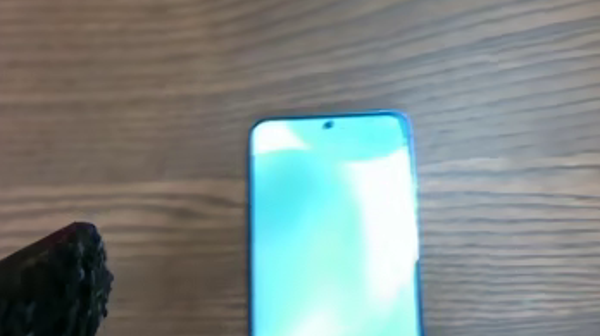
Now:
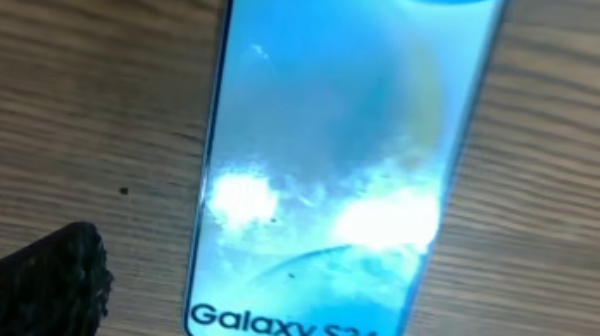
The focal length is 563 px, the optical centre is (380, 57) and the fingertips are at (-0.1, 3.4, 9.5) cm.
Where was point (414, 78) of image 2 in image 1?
[372, 212]
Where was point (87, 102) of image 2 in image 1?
[167, 296]
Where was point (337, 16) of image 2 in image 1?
[314, 185]
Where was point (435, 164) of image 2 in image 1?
[404, 271]
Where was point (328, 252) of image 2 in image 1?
out of view
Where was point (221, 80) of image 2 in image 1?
[252, 252]
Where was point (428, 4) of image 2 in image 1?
[366, 162]
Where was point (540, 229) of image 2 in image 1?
[505, 312]
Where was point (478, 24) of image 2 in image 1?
[403, 167]
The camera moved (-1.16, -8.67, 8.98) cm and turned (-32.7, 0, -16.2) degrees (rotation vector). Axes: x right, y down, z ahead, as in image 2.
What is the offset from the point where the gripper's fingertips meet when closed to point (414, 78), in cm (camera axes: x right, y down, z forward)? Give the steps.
Match in image 1: (372, 212)
Lens distortion: small
Corrected for the turn = (372, 212) rotated by (32.7, 0, 16.2) degrees = (375, -123)
Parallax in y = -123 - 78 = -201 px
Pixels from centre = -123 - 57 = -180 px
Depth = (focal length × move down - pixels from centre × move ahead) / parallax = (563 × (-8.67) - (-180) × 8.98) / (-201) = (-4881.21 - (-1616.4)) / (-201) = -3264.81 / (-201) = 16.2 cm
Right of the camera = (x - centre x) × depth / focal length = (414 - 380) × 16.2 / 563 = 1.0 cm
Down from the camera = (y - centre y) × depth / focal length = (78 - 57) × 16.2 / 563 = 0.6 cm
From the fingertips = (right, down, depth) - fingertips = (1.0, 0.6, 16.2) - (-0.1, 3.4, 9.5) = (1.1, -2.8, 6.7) cm
Would closing now pinch that exact spot? no
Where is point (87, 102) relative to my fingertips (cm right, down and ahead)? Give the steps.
Match in image 1: (167, 296)
Lens distortion: small
Corrected for the turn = (167, 296) rotated by (32.7, 0, 16.2) degrees = (165, -101)
Parallax in y = -101 - 102 = -203 px
Pixels from centre = -101 - 57 = -158 px
Depth = (focal length × move down - pixels from centre × move ahead) / parallax = (563 × (-8.67) - (-158) × 8.98) / (-203) = (-4881.21 - (-1418.84)) / (-203) = -3462.37 / (-203) = 17.1 cm
Right of the camera ≈ -9.1 cm
Down from the camera ≈ 1.4 cm
From the fingertips = (right, down, depth) - fingertips = (-9.1, 1.4, 17.1) - (-0.1, 3.4, 9.5) = (-9.0, -2.0, 7.6) cm
Would closing now pinch that exact spot? no
